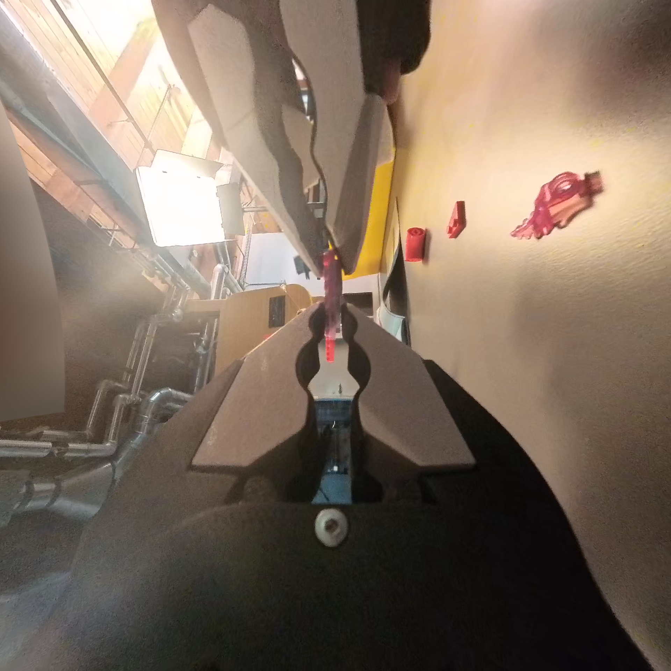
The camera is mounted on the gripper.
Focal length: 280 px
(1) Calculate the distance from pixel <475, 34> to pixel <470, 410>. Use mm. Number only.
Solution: 192
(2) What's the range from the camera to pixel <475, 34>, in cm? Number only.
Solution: 14.6
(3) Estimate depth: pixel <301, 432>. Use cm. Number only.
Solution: 7.1
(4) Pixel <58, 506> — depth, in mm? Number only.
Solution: 2054
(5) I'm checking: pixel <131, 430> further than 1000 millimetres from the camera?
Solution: yes
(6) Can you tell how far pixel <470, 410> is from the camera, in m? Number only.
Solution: 0.078
